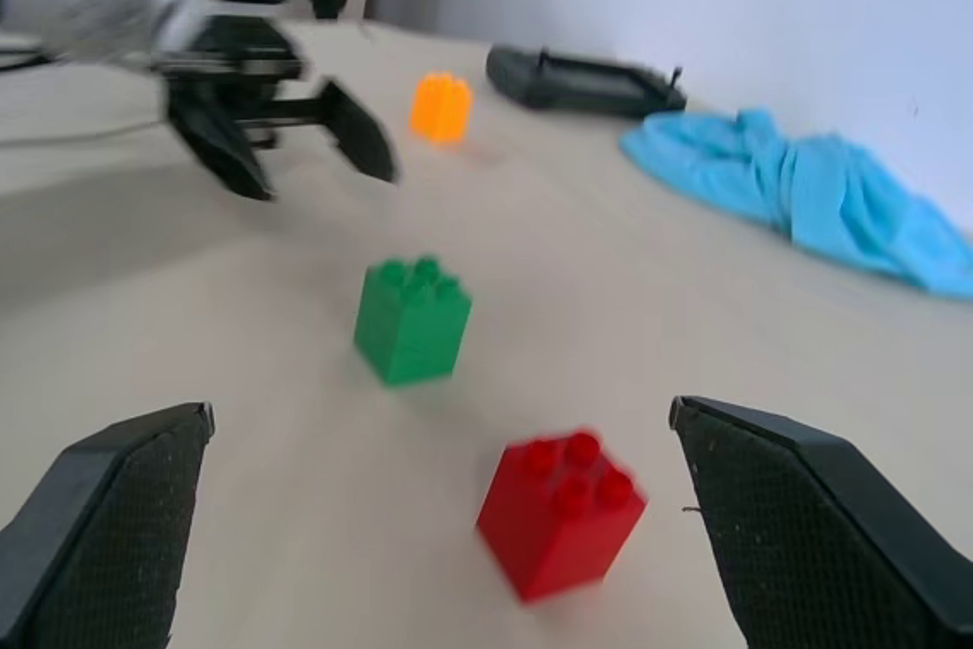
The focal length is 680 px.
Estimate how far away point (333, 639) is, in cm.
18.4
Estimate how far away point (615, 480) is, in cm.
19.7
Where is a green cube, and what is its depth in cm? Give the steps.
Position in the image: (415, 307)
Edge pixels: (400, 385), (424, 257)
Apparent size = √((424 - 400)² + (385 - 257)²) = 130 px
Actual size ≈ 5.2 cm
Distance = focal length · actual size / apparent size = 680 · 5.2 / 130 = 27.2 cm
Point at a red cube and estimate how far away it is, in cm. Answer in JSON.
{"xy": [559, 514], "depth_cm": 18.9}
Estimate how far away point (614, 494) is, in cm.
19.4
